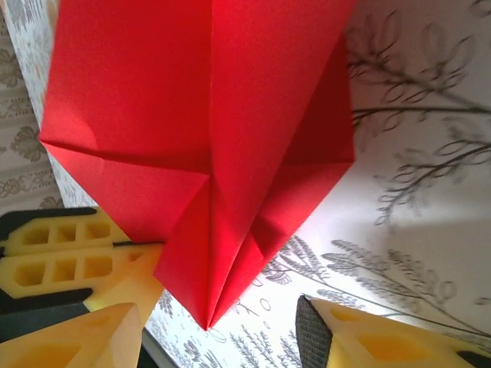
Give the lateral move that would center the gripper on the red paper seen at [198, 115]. left 0.6 cm
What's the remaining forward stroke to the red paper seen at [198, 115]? 2.8 cm
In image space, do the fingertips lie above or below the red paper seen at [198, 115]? below
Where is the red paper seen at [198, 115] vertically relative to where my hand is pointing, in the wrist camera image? up 5.0 cm
